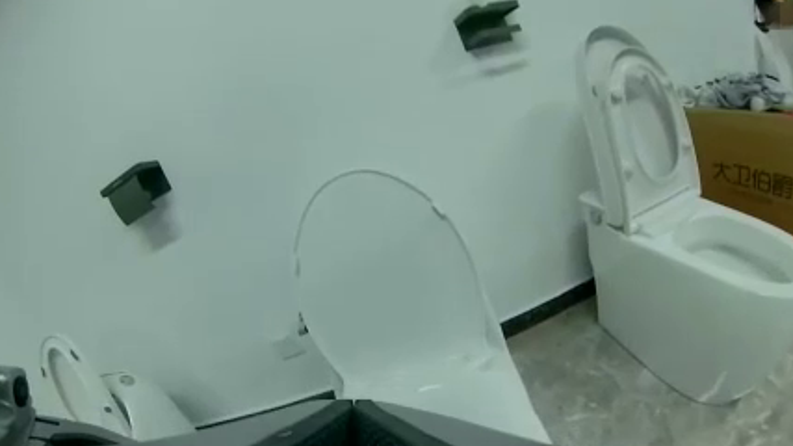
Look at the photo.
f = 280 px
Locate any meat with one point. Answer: No meat in view, so I can't say.
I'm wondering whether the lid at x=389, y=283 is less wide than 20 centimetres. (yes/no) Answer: No.
